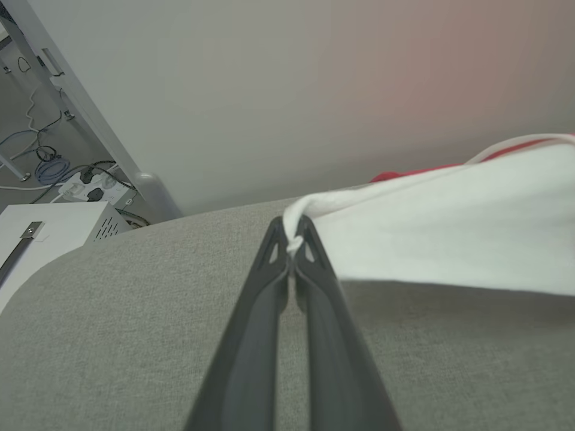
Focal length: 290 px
Question: What is the depth value of the surface at (x=133, y=96)? (in metres)
Answer: 0.371 m

Question: What is the depth value of the surface at (x=541, y=66)? (in metres)
Answer: 0.379 m

Question: What is the depth value of the surface at (x=2, y=133)? (in metres)
Answer: 1.161 m

Question: What is the depth value of the surface at (x=260, y=311)? (in metres)
Answer: 0.068 m

Question: What is the depth value of the surface at (x=166, y=136)? (in metres)
Answer: 0.426 m

Question: What is the depth value of the surface at (x=532, y=355)? (in metres)
Answer: 0.153 m

Question: Measure the straight-line distance from the surface at (x=511, y=392) to the surface at (x=2, y=133). (in metres)
Answer: 1.736 m

